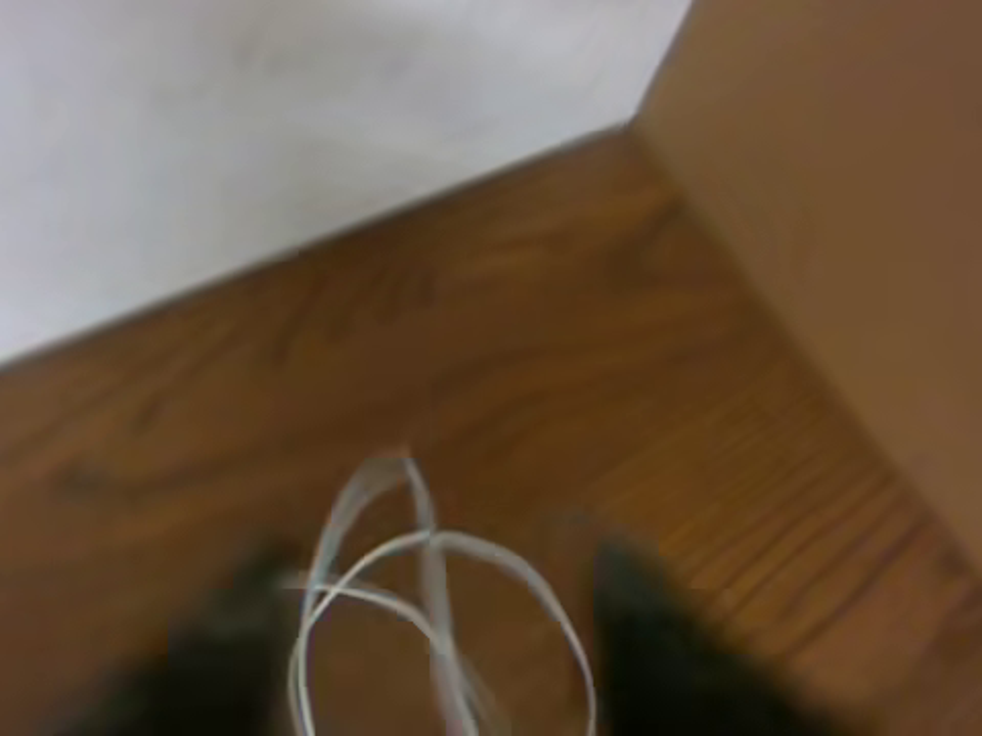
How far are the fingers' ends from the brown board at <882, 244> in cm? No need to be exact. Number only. 33
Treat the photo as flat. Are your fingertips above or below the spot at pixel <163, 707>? above
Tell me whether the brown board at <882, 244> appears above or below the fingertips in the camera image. above
